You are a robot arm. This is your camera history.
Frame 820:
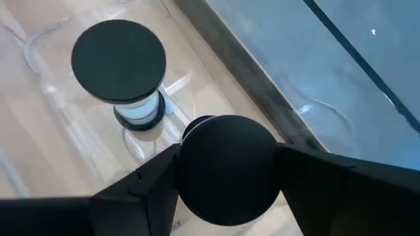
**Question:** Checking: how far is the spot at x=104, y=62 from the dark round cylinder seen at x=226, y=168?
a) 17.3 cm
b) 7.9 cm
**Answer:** b

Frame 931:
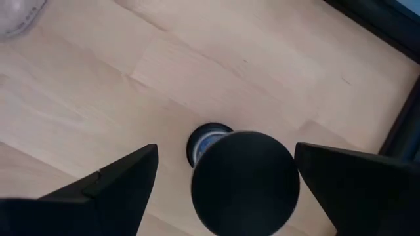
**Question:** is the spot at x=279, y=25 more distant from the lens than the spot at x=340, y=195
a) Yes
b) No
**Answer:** a

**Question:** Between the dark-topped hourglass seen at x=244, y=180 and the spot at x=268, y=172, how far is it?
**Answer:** 1.1 cm

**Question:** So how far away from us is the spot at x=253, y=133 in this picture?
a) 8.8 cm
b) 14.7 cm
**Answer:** a

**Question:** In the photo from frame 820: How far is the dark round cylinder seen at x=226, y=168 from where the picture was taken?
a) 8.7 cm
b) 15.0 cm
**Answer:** a

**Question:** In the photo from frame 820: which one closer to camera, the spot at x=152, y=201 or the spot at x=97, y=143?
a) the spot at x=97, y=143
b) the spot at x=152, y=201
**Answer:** b

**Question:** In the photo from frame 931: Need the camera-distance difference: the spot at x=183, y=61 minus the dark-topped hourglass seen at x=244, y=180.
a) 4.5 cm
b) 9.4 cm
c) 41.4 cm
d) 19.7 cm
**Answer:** b

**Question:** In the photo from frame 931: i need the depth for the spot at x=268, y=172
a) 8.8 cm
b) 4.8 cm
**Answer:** a

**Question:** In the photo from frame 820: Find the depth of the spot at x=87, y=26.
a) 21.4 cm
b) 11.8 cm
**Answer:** a

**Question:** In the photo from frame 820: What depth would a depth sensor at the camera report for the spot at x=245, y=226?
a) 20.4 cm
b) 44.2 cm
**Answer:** a

